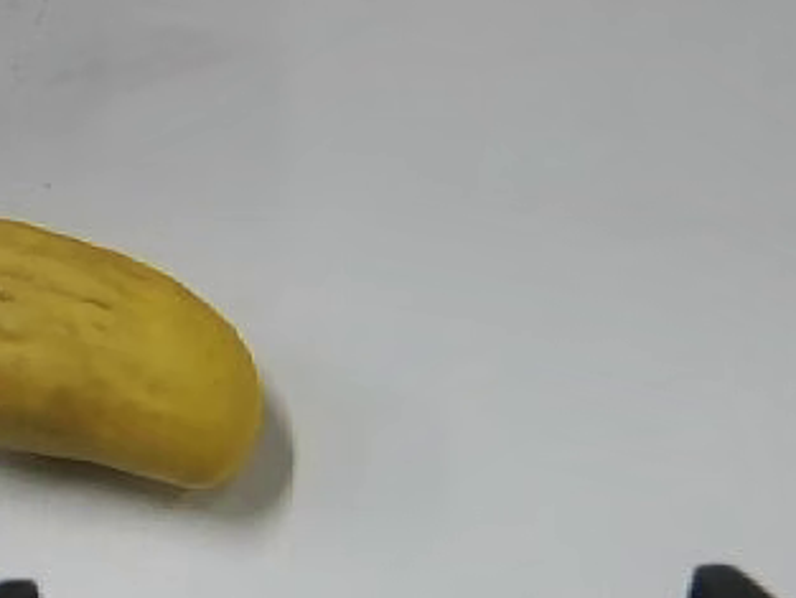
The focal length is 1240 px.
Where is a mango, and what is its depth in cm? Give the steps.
Pixel: (59, 352)
Edges: (43, 457), (91, 243)
Apparent size = √((91 - 43)² + (457 - 243)²) = 219 px
True size ≈ 5.8 cm
Depth = focal length × true size / apparent size = 1240 × 5.8 / 219 = 32.8 cm
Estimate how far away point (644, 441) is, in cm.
36.1
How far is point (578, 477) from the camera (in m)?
0.355
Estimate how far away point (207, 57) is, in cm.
43.0
